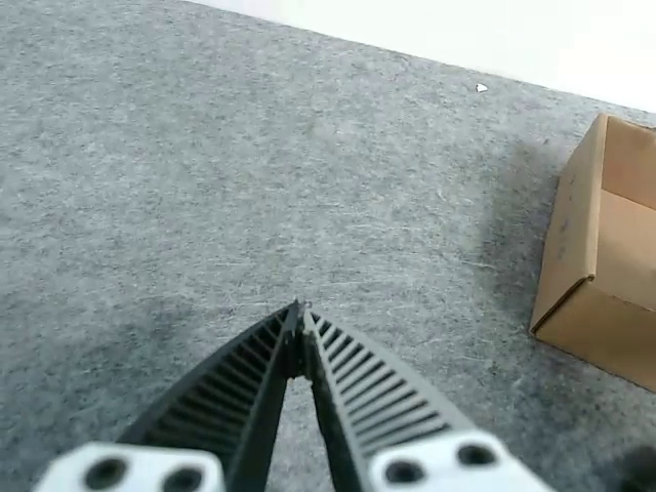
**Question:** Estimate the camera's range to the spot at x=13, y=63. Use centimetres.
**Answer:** 33.0

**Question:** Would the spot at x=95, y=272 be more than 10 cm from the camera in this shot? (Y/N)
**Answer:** Y.

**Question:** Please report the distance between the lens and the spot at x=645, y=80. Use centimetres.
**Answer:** 39.7

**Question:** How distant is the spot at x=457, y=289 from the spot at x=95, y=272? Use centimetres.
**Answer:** 18.2

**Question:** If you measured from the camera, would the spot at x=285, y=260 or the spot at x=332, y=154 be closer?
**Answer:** spot at x=285, y=260

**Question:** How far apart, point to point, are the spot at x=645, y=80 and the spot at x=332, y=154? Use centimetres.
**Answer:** 29.6

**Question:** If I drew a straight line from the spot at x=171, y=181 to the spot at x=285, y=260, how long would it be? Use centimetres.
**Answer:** 8.8

